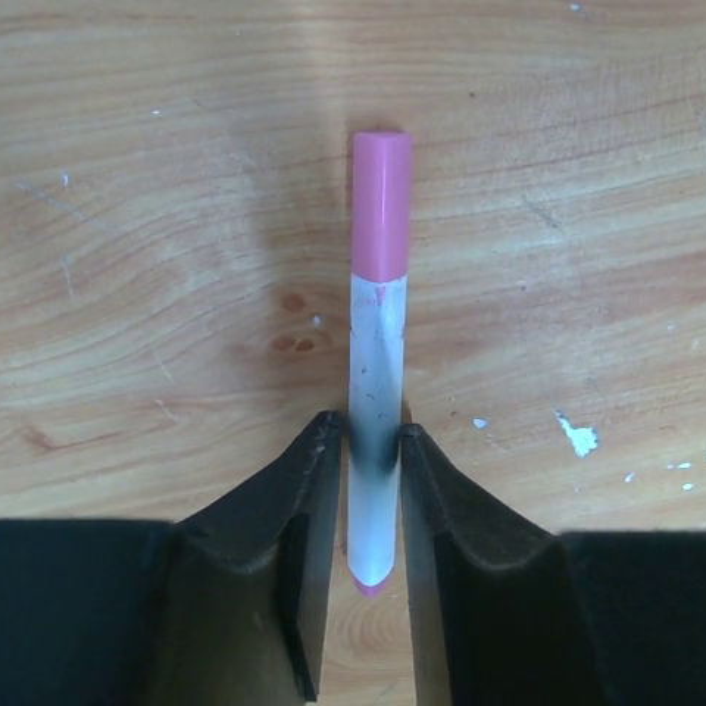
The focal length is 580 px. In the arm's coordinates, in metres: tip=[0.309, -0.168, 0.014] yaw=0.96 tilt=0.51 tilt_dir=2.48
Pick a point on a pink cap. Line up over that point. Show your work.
Pink cap: pixel (383, 155)
Where the gripper would land: (368, 429)
Gap right in the image ≈ 0.001 m
Gap up in the image ≈ 0.068 m
Image right, in the arm's axes = (cos(yaw), sin(yaw)) = (cos(0.96), sin(0.96)) = (0.574, 0.819)
Image up, in the arm's axes = (-sin(yaw), cos(yaw)) = (-0.819, 0.574)
Move = gap right * image right + gap up * image up = 0.001 * (0.574, 0.819) + 0.068 * (-0.819, 0.574) = (-0.055, 0.040) m
Goal = tip + move = (0.309, -0.168) + (-0.055, 0.040) = (0.254, -0.128) m
Distance to move = sqrt((-0.055)^2 + 0.040^2) = 0.068 m
Lined up to begin with (within 0.02 m)? 0.068 >= 0.02, so no
